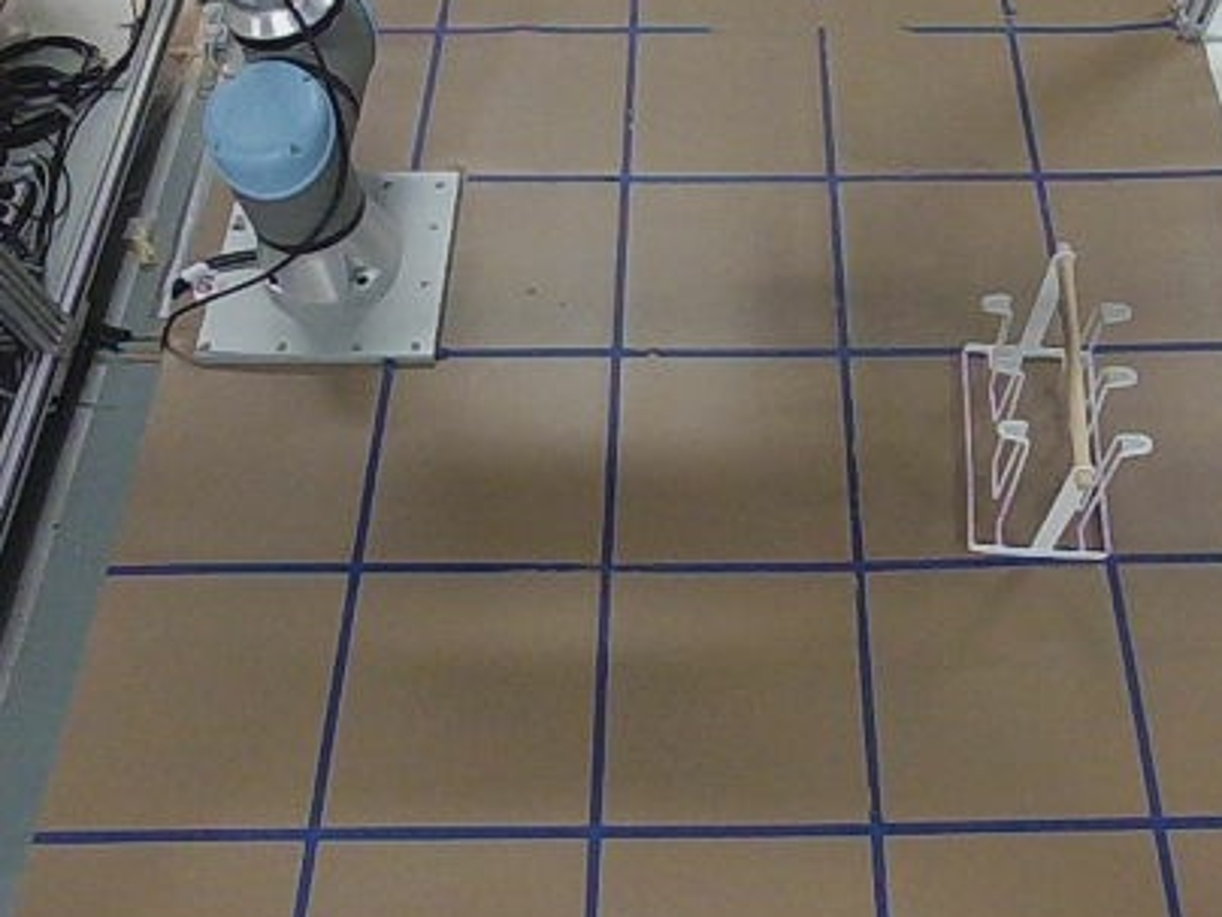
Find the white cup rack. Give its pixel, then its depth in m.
(1042, 461), 1.107 m
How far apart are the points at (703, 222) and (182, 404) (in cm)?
58.3
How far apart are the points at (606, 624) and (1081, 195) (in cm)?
72.4
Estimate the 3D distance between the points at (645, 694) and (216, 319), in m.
0.62
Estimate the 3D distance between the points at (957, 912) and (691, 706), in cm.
27.7
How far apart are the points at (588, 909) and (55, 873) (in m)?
0.45
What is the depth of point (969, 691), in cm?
100.0
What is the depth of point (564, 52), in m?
1.40
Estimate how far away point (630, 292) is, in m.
1.22
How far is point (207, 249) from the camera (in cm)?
124.2
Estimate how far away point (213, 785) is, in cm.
96.4
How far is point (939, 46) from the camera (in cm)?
139.9
